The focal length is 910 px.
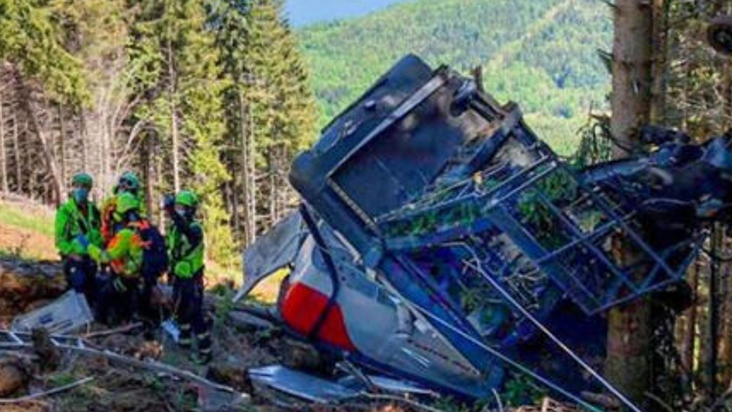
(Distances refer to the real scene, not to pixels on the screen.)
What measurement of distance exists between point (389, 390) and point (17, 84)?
3460 cm

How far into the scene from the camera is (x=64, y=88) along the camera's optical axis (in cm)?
3447

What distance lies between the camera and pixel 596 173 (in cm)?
751

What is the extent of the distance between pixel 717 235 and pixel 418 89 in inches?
128

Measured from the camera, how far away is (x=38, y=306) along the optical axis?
397 inches

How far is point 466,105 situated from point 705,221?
2.84 meters

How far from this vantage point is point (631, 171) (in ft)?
24.0

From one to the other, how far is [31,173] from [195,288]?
4025 cm

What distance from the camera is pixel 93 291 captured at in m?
9.99

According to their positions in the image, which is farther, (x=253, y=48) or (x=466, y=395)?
(x=253, y=48)

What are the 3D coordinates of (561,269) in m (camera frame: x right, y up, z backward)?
(1.56, -0.50, -7.58)

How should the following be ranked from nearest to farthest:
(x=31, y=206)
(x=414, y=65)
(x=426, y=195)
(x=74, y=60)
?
(x=426, y=195) < (x=414, y=65) < (x=31, y=206) < (x=74, y=60)

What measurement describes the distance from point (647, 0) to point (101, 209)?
20.1 ft

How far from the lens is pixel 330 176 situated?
885cm

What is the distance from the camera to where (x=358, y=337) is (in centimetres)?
918

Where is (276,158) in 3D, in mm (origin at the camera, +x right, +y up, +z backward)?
(-5357, 2847, -53449)

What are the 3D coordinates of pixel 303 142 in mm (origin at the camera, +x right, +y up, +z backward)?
(-3710, 3733, -53165)

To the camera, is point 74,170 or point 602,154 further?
point 74,170

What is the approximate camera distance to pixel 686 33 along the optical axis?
20.6m

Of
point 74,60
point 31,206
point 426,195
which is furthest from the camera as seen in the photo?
point 74,60

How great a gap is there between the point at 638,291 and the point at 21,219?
19032 mm

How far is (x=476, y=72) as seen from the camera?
355 inches

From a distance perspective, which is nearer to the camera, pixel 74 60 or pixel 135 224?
pixel 135 224
